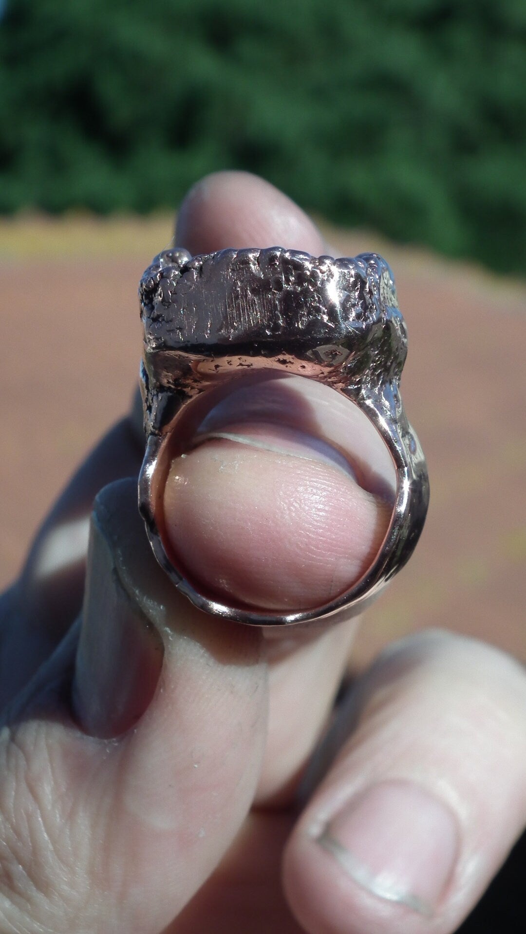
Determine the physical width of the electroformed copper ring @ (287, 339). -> Roughly 0.9 inches.
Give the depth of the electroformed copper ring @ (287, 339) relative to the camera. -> Roughly 4.3 inches.
